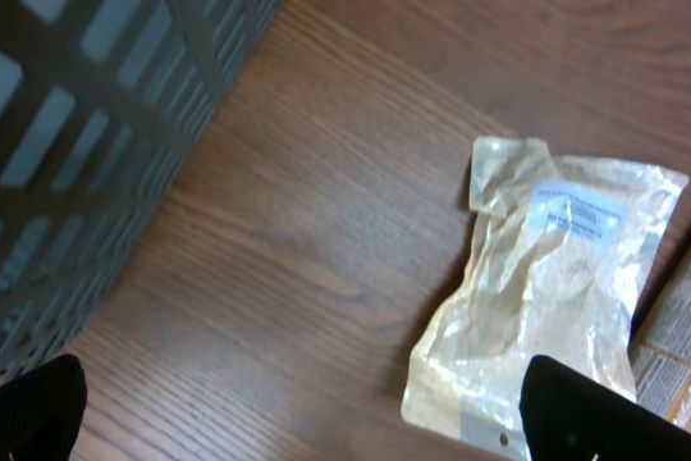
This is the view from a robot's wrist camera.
How much reach is still needed along the approach axis to get level with the pale blue label, in centimetres? Round it. Answer in a sentence.
Looking down the gripper's axis, the fingertips are behind the pale blue label by 19 centimetres.

Does the pale blue label lie on the left-hand or right-hand side of the gripper? Answer in a sentence.
Horizontally, the pale blue label is offset from the gripper to the right.

